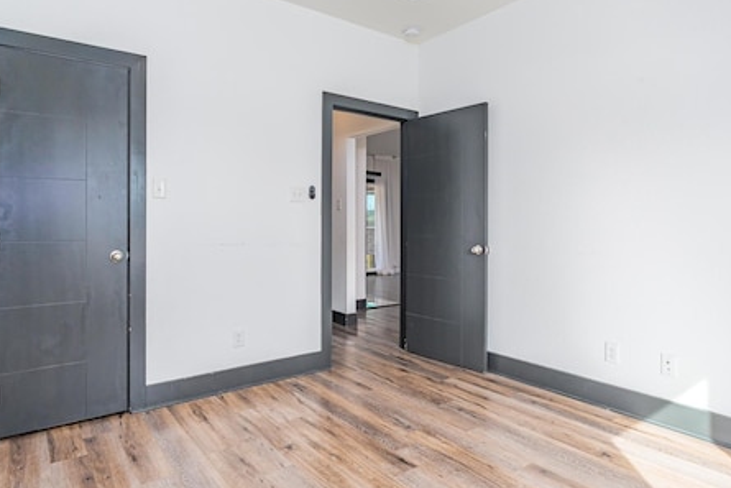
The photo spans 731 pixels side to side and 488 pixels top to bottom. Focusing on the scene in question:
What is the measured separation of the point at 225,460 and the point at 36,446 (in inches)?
39.9

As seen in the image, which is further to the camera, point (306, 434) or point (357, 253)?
point (357, 253)

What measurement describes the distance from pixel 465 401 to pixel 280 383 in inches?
50.9

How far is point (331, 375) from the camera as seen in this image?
3551 millimetres

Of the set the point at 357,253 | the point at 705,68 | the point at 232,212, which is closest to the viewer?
the point at 705,68

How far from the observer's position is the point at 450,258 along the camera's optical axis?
3.77m

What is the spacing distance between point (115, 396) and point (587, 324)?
2.93m

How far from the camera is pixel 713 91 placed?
7.84 ft

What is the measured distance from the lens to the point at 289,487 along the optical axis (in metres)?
2.08

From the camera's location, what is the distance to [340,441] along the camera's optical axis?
8.18 feet

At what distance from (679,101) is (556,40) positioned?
3.05 feet

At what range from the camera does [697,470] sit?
2.20 m

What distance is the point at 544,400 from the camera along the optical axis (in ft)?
10.0

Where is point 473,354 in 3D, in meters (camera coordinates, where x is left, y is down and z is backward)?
(-0.84, 0.84, -3.64)

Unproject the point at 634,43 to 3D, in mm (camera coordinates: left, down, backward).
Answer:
(-1613, -1204, -2678)

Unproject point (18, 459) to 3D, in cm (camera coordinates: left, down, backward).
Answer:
(167, 103, -231)

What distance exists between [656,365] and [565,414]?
0.58m

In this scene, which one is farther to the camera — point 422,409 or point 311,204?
point 311,204

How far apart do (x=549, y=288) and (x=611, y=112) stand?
1.22 meters

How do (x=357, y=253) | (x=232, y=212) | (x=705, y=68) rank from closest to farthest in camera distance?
(x=705, y=68) < (x=232, y=212) < (x=357, y=253)

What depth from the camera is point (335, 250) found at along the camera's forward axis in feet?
17.0

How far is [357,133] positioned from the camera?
4.92 meters
